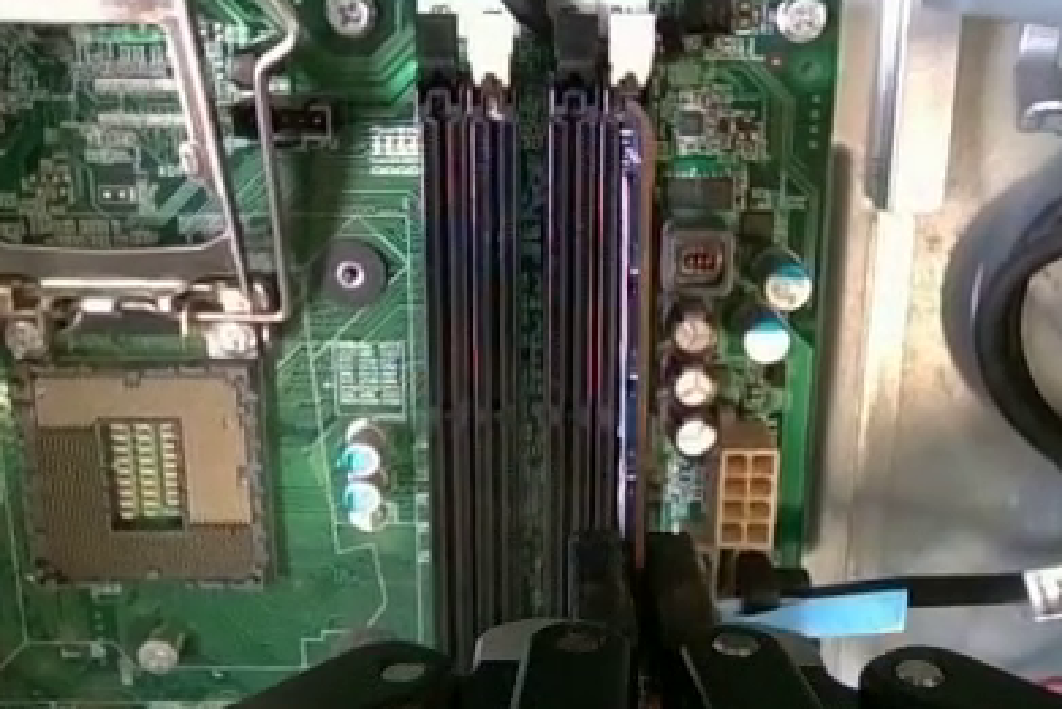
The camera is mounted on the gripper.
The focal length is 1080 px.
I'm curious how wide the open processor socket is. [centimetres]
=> Approximately 4.0cm.
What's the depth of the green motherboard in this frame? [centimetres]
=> Approximately 18.7cm.
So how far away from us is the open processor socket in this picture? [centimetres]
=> Approximately 18.8cm.
